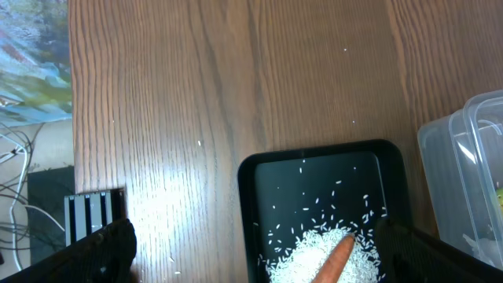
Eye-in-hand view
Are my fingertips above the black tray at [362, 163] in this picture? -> no
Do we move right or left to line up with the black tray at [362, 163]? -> right
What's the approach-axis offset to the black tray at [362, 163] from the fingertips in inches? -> 8.1
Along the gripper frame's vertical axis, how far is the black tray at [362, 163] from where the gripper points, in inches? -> down 3.7
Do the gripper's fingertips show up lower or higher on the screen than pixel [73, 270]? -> higher
